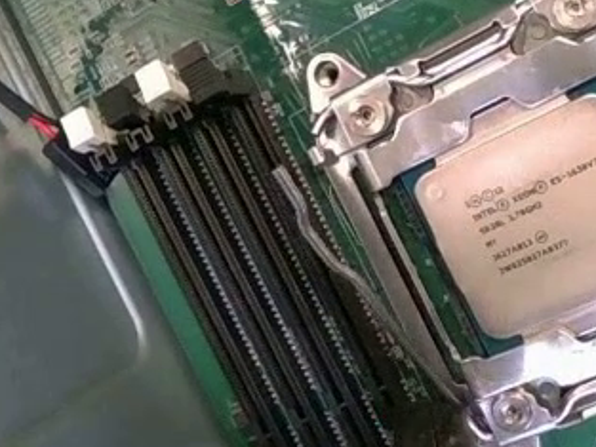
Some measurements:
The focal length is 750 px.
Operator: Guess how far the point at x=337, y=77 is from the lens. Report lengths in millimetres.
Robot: 163 mm.
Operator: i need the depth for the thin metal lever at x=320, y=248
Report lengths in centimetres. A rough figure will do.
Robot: It's 17 cm away.
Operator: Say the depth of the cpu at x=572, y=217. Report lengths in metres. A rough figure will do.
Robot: 0.14 m.
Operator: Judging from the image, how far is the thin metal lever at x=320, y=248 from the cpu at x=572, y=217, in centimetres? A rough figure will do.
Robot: Somewhere around 5 cm.
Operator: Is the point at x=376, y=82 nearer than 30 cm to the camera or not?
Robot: yep
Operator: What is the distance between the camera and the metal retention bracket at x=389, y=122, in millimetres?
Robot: Around 153 mm.
